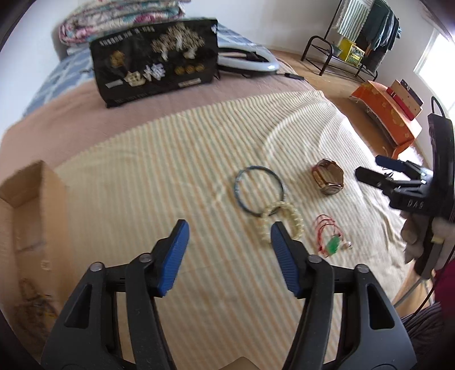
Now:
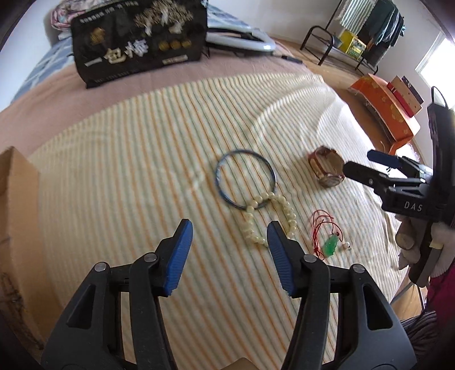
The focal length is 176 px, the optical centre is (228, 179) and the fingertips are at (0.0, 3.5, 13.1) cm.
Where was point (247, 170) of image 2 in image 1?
[261, 183]
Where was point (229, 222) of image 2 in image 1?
[247, 226]
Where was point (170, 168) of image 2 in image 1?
[196, 183]
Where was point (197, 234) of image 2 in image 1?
[221, 238]
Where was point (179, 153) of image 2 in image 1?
[202, 170]
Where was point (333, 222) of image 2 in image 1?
[335, 225]
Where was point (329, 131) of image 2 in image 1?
[329, 144]
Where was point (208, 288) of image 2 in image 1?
[231, 282]
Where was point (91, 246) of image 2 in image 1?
[127, 253]
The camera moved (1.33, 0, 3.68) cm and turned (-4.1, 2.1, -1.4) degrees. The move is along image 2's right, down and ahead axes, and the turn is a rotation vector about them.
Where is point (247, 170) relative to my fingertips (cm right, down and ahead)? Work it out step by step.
Same point in image 1: (261, 183)
Lens distortion: small
Without the rotation = (261, 183) rotated by (4.1, -2.1, 1.4) degrees = (254, 171)
Disparity in x = 254 − 247 = 7 px, too small to triangulate
Estimated depth ≈ 19.4 cm
Right of the camera = (x − centre x) × depth ÷ focal length = (247 − 228) × 19.4 ÷ 176 = 2.1 cm
Down from the camera = (y − centre y) × depth ÷ focal length = (170 − 179) × 19.4 ÷ 176 = -1.0 cm
Offset = (right, down, depth) − fingertips = (2.1, -1.0, 19.4) − (0.0, 3.5, 13.1) = (2.1, -4.5, 6.3) cm
Would the fingertips close on that exact spot? no
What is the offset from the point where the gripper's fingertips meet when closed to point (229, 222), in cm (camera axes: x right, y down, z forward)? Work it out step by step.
Same point in image 1: (247, 226)
Lens distortion: too large to triangulate
Estimated depth ≈ 16.7 cm
Right of the camera = (x − centre x) × depth ÷ focal length = (229 − 228) × 16.7 ÷ 176 = 0.1 cm
Down from the camera = (y − centre y) × depth ÷ focal length = (222 − 179) × 16.7 ÷ 176 = 4.1 cm
Offset = (right, down, depth) − fingertips = (0.1, 4.1, 16.7) − (0.0, 3.5, 13.1) = (0.1, 0.6, 3.6) cm
Would the fingertips close on that exact spot? no
